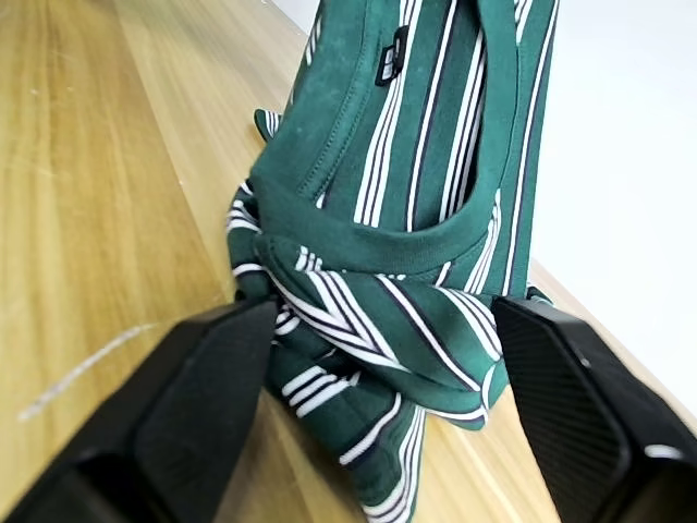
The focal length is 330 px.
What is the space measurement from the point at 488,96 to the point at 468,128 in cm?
1.5

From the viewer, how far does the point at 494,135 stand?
5.90 inches

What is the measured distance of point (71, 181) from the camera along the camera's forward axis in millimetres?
133

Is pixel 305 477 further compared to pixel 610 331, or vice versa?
pixel 610 331

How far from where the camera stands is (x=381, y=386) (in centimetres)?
11.7

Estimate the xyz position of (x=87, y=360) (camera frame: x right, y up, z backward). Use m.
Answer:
(-0.078, -0.023, -0.096)

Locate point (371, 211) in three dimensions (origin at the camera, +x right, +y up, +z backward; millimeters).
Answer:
(7, 30, -148)

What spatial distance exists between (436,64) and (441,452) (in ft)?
0.57

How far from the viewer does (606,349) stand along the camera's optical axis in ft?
0.21

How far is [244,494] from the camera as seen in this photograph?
94 millimetres

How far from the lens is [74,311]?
0.10 metres

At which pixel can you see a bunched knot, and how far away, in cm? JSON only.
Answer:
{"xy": [369, 327], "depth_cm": 11.5}

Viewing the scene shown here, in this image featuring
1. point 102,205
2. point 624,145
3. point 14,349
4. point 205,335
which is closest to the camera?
point 205,335

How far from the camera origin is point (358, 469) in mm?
99

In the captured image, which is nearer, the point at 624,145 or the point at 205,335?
the point at 205,335

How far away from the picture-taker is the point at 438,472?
144 mm

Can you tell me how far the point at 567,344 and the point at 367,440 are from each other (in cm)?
6.4

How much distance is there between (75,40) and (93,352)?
231 mm
